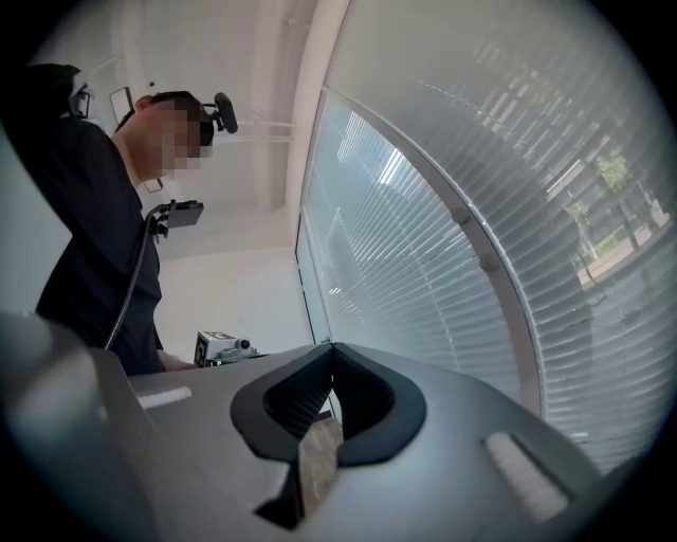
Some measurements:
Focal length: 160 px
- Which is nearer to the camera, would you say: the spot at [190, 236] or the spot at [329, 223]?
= spot at [329, 223]
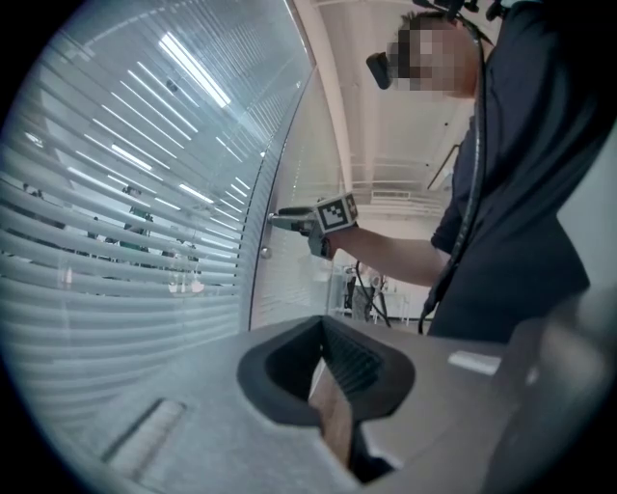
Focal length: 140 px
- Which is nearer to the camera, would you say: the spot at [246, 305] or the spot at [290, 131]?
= spot at [246, 305]
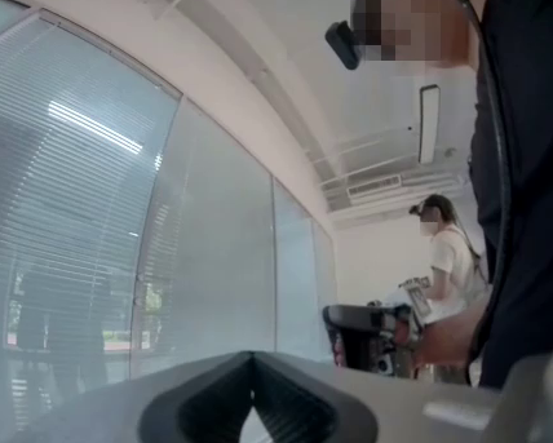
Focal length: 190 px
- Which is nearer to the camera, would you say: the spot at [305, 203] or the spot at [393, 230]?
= spot at [305, 203]
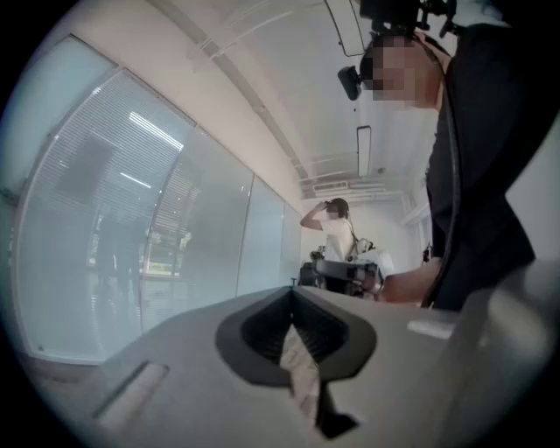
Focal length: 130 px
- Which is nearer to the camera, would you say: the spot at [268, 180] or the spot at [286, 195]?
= spot at [268, 180]
